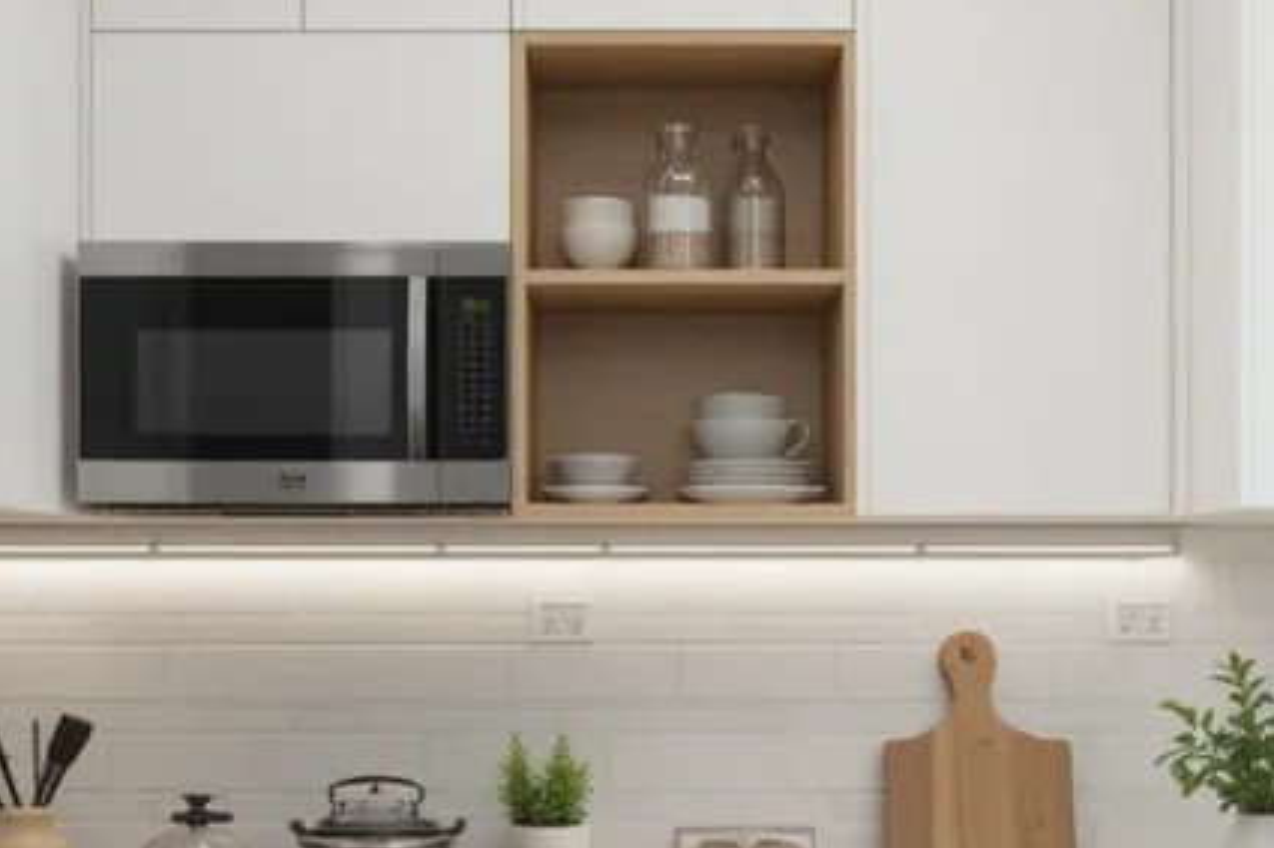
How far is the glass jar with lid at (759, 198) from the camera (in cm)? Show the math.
Opposite edges: (755, 125), (754, 273)
True span ≈ 21.5 cm
Span in pixels = √((755 - 754)² + (273 - 125)²) = 148 px
Focal length ≈ 2380 px
Depth = focal length × true span / span in pixels = 2380 × 21.5 / 148 = 345.7 cm
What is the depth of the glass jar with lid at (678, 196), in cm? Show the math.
Opposite edges: (681, 121), (680, 273)
True span ≈ 21.9 cm
Span in pixels = √((681 - 680)² + (273 - 121)²) = 152 px
Depth = focal length × true span / span in pixels = 2380 × 21.9 / 152 = 342.9 cm
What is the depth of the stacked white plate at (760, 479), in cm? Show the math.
Opposite edges: (681, 485), (823, 485)
True span ≈ 20.3 cm
Span in pixels = 823 - 681 = 142 px
Depth = focal length × true span / span in pixels = 2380 × 20.3 / 142 = 340.2 cm
